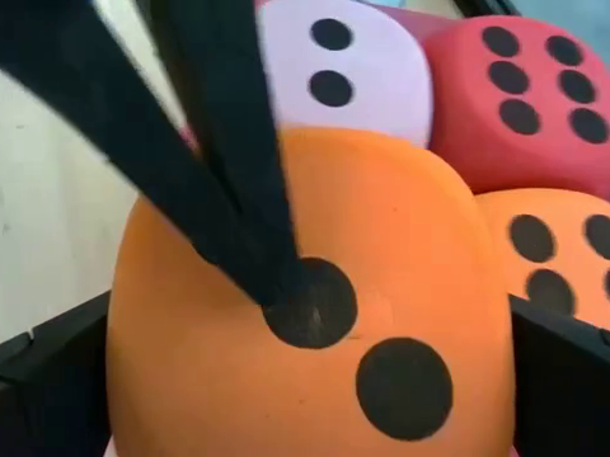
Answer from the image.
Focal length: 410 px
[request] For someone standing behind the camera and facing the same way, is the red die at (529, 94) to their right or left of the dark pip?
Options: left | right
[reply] right
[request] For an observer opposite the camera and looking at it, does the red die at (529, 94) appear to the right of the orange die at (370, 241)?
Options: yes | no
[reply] no
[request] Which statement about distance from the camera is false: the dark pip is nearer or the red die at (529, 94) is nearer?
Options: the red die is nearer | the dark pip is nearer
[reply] the red die is nearer
